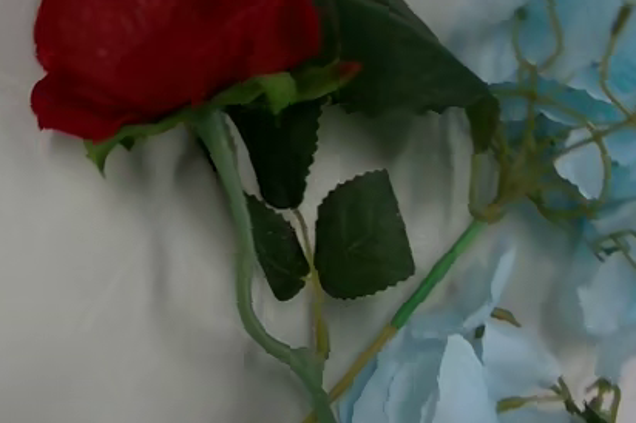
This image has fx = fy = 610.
(1) Is the dark leaf at pixel [361, 236] small enough across to fit a 14 millimeters opening?
Solution: No.
(2) Give me the range from the camera to the dark leaf at pixel [361, 236]. No need to be exact.
Solution: It's roughly 176 millimeters from the lens.
